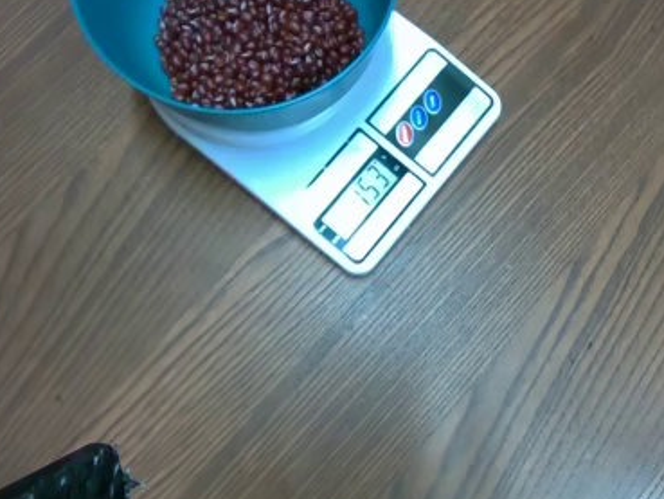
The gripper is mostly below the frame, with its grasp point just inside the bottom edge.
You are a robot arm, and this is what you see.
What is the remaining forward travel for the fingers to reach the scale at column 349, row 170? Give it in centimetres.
About 28.4 centimeters.

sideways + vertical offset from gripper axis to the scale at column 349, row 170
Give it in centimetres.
Left by 3.7 centimeters, down by 3.1 centimeters.

